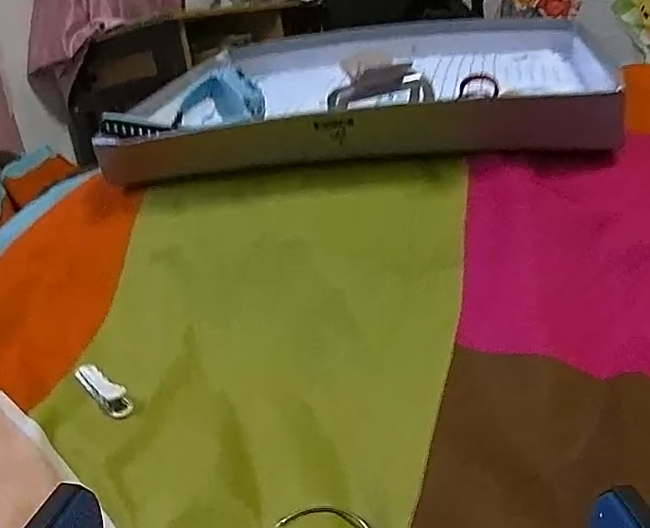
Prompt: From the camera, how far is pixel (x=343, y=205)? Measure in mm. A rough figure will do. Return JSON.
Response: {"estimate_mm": 327}

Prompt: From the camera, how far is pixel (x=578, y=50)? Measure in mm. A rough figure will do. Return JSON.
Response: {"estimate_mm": 427}

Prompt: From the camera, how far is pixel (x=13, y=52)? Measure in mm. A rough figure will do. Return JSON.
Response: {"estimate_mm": 1220}

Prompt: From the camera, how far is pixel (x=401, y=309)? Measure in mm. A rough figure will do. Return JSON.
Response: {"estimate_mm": 279}

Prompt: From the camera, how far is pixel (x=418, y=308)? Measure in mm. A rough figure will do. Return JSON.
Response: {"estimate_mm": 275}

